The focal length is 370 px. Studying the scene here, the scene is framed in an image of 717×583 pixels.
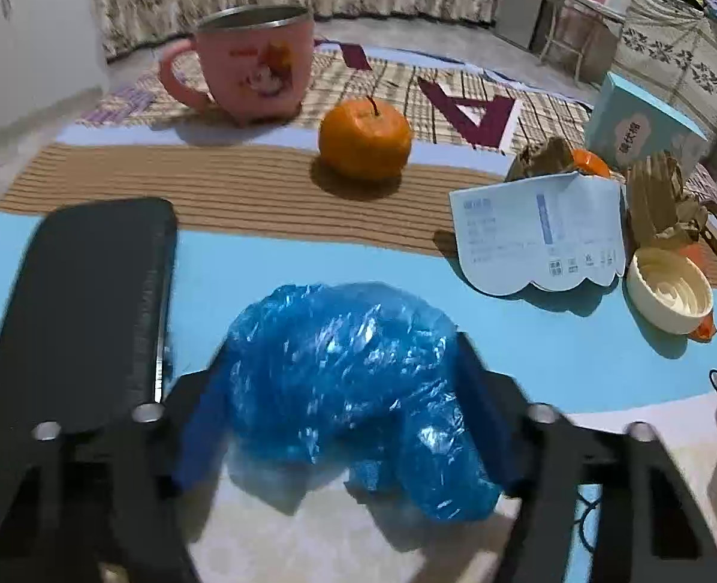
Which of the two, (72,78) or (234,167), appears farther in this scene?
(72,78)

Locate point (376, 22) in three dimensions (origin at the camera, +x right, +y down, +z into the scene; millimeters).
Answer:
(138, -1726, 1941)

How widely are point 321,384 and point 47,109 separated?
1.728 m

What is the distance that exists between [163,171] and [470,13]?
2.956 metres

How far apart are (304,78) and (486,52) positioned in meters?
2.235

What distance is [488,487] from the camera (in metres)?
0.088

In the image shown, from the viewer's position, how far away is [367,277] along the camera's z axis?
0.157m

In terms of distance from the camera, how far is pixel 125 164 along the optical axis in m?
0.184

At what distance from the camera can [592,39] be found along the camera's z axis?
1679mm

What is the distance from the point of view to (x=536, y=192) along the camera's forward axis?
15.4 cm

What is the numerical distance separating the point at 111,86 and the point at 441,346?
182.2cm

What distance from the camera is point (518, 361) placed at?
5.53 inches

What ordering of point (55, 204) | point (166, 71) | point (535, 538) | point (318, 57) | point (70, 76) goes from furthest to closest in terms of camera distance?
1. point (70, 76)
2. point (318, 57)
3. point (166, 71)
4. point (55, 204)
5. point (535, 538)

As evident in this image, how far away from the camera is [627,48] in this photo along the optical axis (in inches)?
51.70

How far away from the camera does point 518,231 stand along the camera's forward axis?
0.157 meters

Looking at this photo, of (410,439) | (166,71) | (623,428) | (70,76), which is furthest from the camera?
(70,76)

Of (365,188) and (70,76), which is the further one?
(70,76)

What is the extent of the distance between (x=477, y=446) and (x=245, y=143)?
7.92 inches

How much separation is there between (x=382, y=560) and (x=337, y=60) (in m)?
0.356

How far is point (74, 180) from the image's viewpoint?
0.172m

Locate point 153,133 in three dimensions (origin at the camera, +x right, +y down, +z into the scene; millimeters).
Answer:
(-138, -103, 205)

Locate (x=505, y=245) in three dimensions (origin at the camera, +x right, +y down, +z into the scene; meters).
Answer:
(0.067, -0.020, 0.159)

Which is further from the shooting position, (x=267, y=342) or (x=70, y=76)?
(x=70, y=76)
